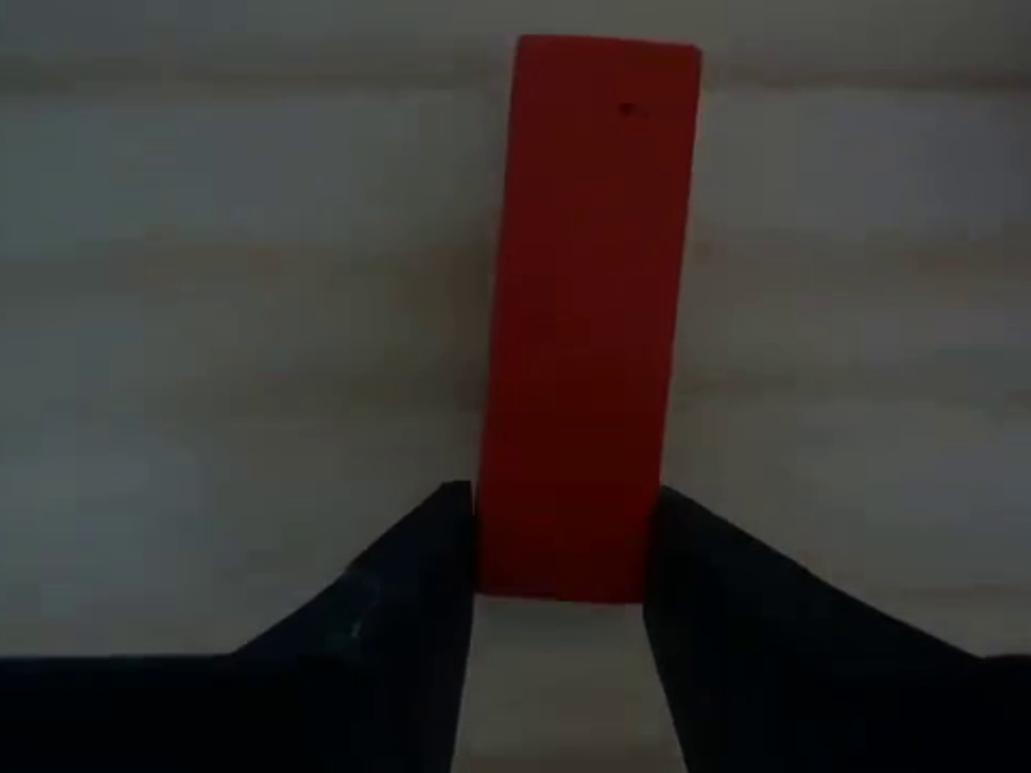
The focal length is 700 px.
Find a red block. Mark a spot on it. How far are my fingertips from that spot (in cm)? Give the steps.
Where the fingertips would meet: pixel (562, 509), depth ≈ 10.9 cm
Red block: pixel (604, 93), depth ≈ 8.9 cm
Ahead = object depth - fingertip depth = 8.9 - 10.9 = -2.0 cm
Right of the fingertips ≈ 0.4 cm
Down from the fingertips ≈ -5.7 cm
Distance = √(ahead² + right² + down²) = √((-2.0)² + 0.4² + (-5.7)²) = 6.1 cm
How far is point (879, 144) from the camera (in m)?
0.114
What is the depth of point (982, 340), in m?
0.119
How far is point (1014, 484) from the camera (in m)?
0.122
